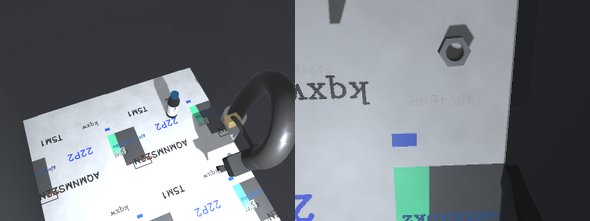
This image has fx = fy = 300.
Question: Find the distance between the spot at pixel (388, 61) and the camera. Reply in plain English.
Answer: Roughly 213 mm.

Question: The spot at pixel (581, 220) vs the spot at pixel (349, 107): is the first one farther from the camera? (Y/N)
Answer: Y.

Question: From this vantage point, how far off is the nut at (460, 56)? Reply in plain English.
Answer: It's 211 mm away.

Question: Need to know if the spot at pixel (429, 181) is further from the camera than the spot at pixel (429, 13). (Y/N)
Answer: Y.

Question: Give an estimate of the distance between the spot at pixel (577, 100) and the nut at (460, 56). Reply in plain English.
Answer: 1064 mm

